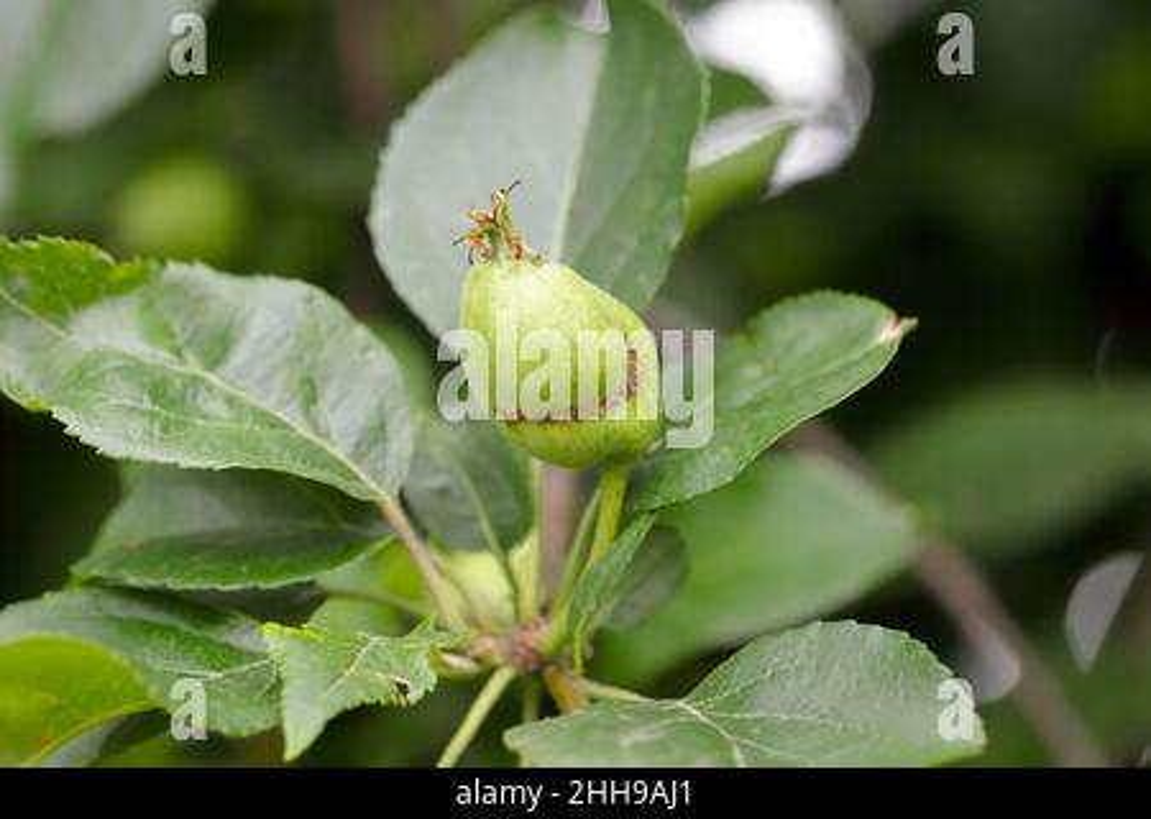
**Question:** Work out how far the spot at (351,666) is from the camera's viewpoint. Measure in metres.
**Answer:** about 0.325 m

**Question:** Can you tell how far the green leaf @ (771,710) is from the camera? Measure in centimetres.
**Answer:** about 33.1 cm

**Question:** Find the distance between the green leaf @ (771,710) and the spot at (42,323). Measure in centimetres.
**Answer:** about 11.0 cm

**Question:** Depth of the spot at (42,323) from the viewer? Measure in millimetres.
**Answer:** about 365 mm

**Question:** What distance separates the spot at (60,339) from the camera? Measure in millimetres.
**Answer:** about 365 mm

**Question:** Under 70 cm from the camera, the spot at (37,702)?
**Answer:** yes

